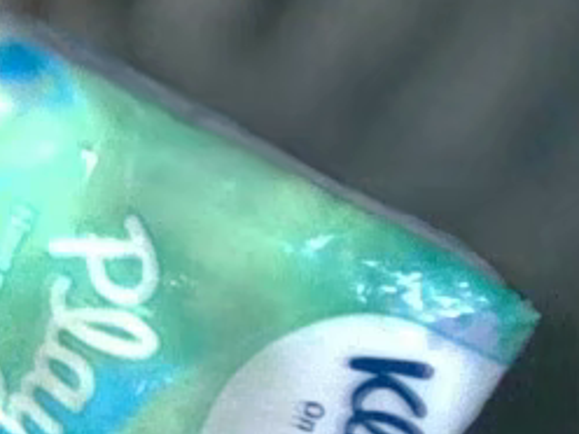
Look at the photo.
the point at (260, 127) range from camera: 4.1 in
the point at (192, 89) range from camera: 4.2 in
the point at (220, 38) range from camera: 4.1 in
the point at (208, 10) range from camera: 4.2 in
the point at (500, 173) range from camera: 4.0 in
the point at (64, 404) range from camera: 2.9 in
